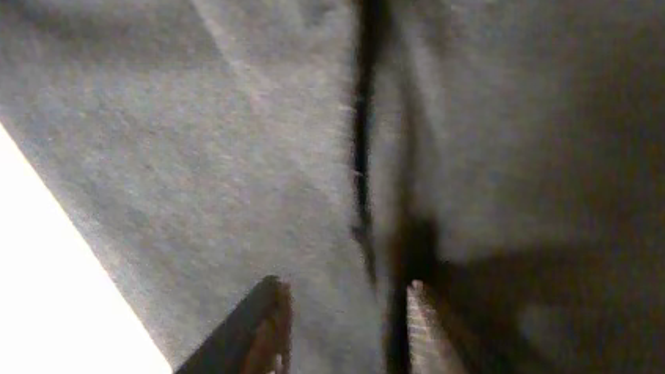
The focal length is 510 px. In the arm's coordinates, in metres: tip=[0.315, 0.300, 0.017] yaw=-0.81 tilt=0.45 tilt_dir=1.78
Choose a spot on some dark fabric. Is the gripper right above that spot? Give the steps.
Dark fabric: pixel (596, 16)
Spot straight below the gripper: (372, 269)
Error right in the picture ≈ 0.038 m
Error up in the picture ≈ 0.053 m
Picture right, in the arm's axes = (cos(yaw), sin(yaw)) = (cos(-0.81), sin(-0.81)) = (0.689, -0.724)
Picture up, in the arm's axes = (-sin(yaw), cos(yaw)) = (0.724, 0.689)
Move = error right × picture right + error up × picture up = 0.038 × (0.689, -0.724) + 0.053 × (0.724, 0.689) = (0.065, 0.009) m
Goal = tip + move = (0.315, 0.300) + (0.065, 0.009) = (0.380, 0.309) m
Distance to move = √(0.065² + 0.009²) = 0.066 m
Lined up (within 0.02 m)? 0.066 ≥ 0.02, so no
